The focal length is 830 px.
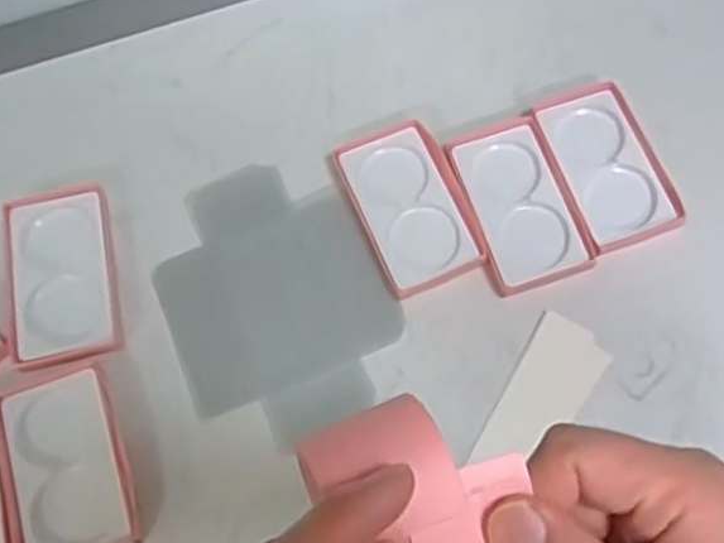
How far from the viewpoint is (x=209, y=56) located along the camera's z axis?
779 mm

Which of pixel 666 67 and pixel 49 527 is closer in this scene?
pixel 49 527

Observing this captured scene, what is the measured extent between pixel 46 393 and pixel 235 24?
0.373 m

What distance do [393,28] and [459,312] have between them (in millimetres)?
279

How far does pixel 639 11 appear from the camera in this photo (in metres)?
0.755

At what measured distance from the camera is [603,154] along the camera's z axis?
70.4cm

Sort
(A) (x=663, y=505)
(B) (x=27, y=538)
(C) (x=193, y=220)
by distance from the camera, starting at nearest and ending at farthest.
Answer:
(A) (x=663, y=505)
(B) (x=27, y=538)
(C) (x=193, y=220)

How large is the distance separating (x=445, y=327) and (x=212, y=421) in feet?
0.653

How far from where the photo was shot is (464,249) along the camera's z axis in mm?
689

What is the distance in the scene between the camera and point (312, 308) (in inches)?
27.47

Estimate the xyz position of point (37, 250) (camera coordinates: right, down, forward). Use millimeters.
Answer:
(-267, -19, 703)

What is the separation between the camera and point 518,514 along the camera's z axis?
0.790ft

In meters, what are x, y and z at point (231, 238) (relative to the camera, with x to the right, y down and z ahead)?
(-0.111, -0.030, 0.721)

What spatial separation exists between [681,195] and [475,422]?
0.850ft

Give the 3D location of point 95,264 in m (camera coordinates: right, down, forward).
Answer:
(-0.220, -0.007, 0.702)

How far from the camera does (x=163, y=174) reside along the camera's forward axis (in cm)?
73.8

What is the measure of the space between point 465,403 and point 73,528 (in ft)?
1.002

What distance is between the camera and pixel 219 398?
2.225ft

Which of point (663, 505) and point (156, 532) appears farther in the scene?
point (156, 532)

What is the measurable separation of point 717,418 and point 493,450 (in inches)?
7.06

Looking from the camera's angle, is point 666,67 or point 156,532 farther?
point 666,67

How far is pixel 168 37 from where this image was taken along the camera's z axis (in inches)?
30.75

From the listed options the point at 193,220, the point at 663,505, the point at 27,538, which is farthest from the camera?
the point at 193,220
